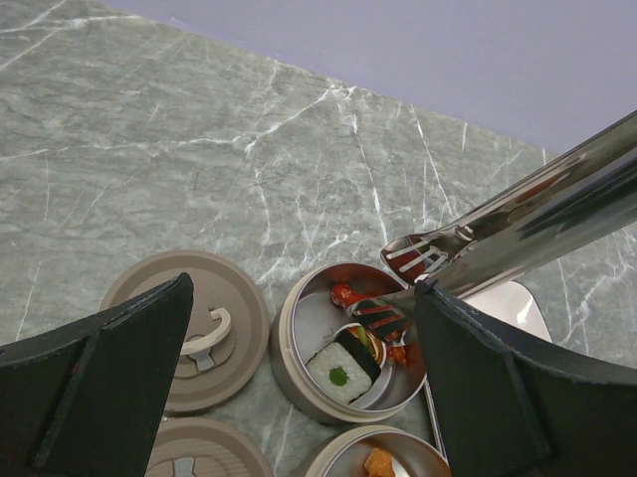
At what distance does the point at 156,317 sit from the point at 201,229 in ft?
0.72

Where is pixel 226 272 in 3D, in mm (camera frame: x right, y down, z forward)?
(-70, 25, 302)

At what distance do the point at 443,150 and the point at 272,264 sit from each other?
0.30 meters

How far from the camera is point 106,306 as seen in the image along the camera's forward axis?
10.09 inches

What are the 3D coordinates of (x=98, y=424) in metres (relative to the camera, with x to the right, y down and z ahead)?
(-0.050, 0.042, 0.088)

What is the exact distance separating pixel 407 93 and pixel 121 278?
16.89 inches

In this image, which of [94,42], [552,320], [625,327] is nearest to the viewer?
[94,42]

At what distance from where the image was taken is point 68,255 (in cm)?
28.1

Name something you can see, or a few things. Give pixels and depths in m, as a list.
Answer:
- lid (243,310): 0.296 m
- food (338,373): 0.270 m

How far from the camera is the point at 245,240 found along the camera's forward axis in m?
0.34

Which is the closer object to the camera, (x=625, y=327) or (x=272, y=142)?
(x=272, y=142)

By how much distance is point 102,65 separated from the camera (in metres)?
0.38

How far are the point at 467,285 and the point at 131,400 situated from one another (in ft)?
0.63

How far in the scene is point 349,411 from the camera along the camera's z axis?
25.1 cm

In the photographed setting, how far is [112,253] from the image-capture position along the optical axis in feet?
0.96

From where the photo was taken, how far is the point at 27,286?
0.26m

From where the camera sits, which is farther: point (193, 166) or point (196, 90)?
point (196, 90)

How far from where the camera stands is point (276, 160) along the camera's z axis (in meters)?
0.40
